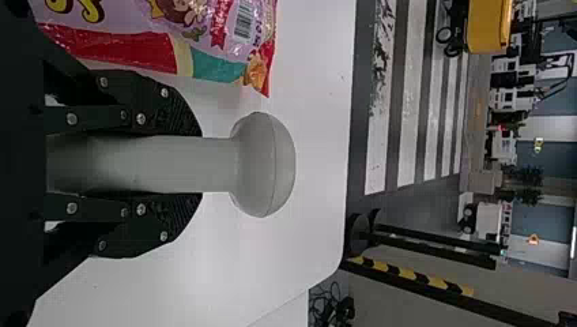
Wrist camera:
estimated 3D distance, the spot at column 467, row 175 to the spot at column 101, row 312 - 6.45 m
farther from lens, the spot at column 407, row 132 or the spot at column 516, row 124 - the spot at column 516, row 124
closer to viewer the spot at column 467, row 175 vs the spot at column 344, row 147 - the spot at column 344, row 147
